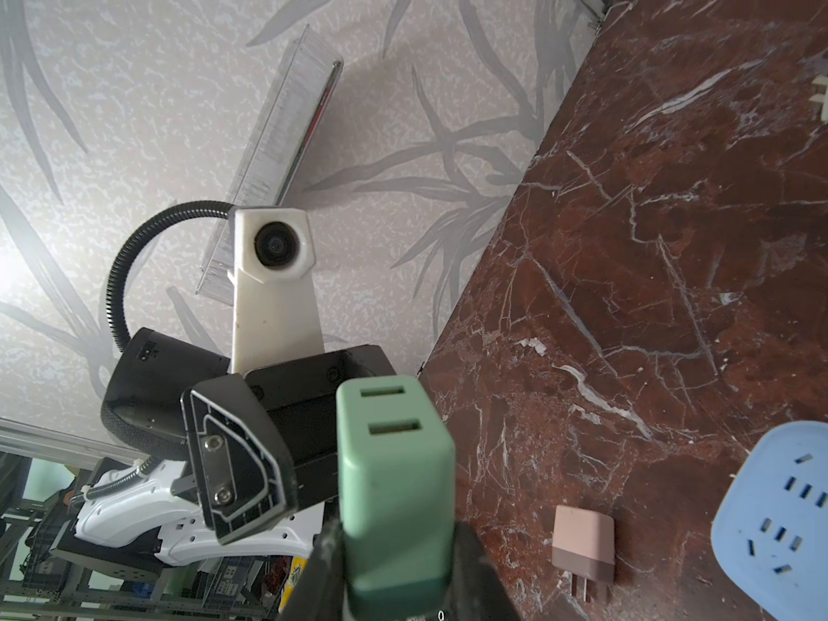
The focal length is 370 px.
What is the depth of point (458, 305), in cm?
64.0
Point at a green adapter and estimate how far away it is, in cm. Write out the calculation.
Position in the image: (394, 438)
Endpoints: (339, 501), (453, 498)
Size in the image = √((453 − 339)² + (501 − 498)²) = 114 px
Actual size ≈ 2.5 cm
Depth = focal length × actual size ÷ size in the image = 370 × 2.5 ÷ 114 = 8.1 cm
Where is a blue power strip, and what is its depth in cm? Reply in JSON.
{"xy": [821, 519], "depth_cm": 18.6}
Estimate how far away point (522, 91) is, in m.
0.636
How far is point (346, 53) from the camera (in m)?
0.561
